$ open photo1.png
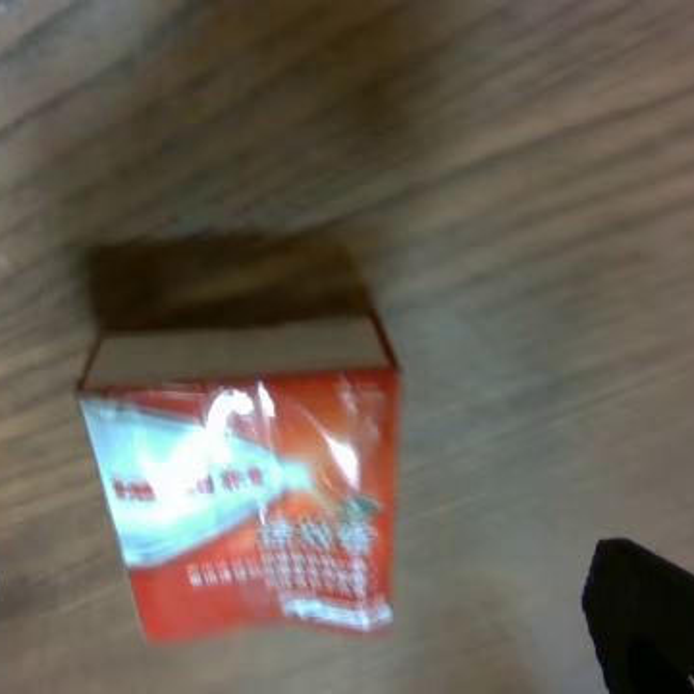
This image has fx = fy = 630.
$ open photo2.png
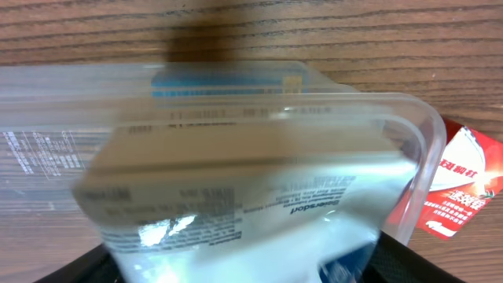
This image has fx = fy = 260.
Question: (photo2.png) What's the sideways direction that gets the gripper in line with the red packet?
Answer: Right.

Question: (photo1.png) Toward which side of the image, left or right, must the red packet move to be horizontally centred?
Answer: Right.

